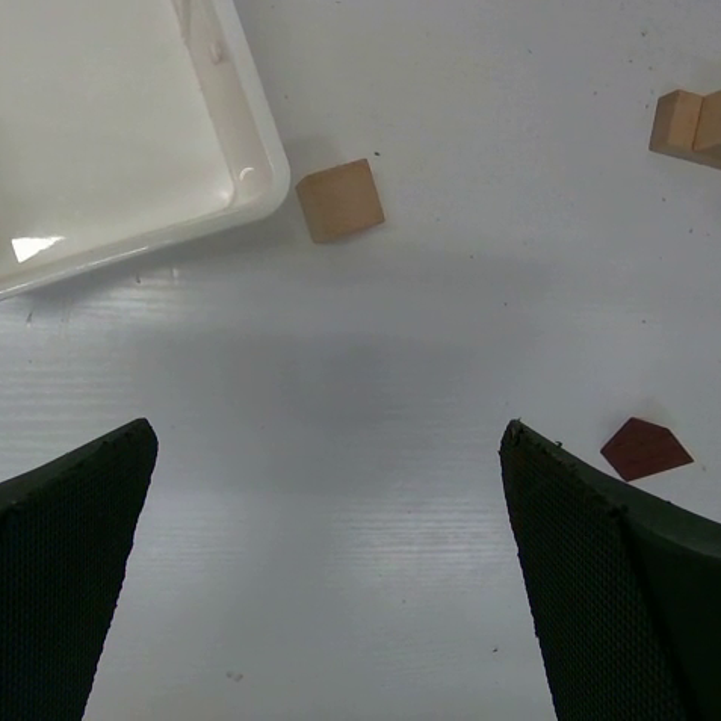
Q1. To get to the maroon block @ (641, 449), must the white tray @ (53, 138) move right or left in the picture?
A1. Right

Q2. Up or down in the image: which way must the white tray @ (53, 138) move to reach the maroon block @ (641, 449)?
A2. Down

